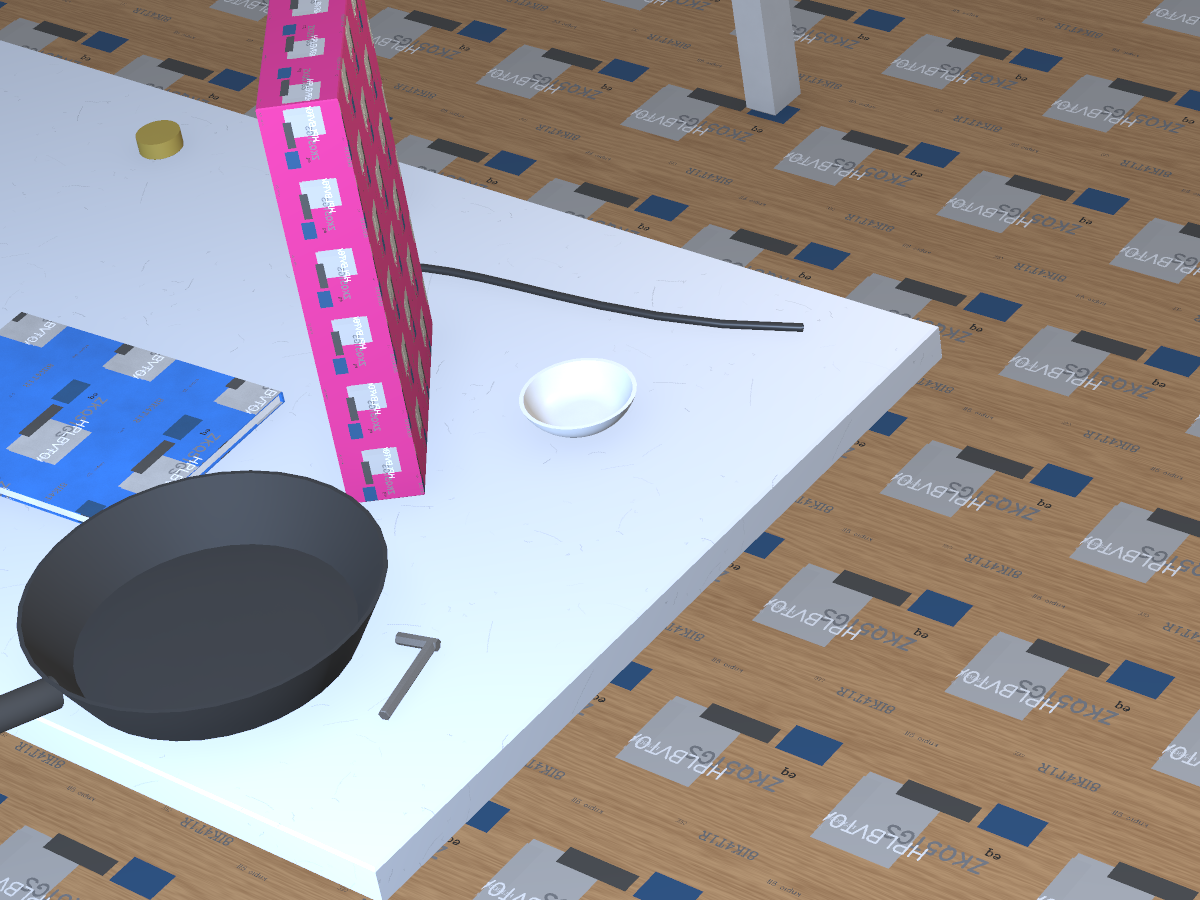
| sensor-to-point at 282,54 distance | 2.3 metres |
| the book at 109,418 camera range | 2.5 metres |
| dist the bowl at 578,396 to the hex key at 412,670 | 0.3 metres |
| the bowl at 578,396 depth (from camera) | 2.5 metres |
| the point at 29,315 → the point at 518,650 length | 0.6 metres |
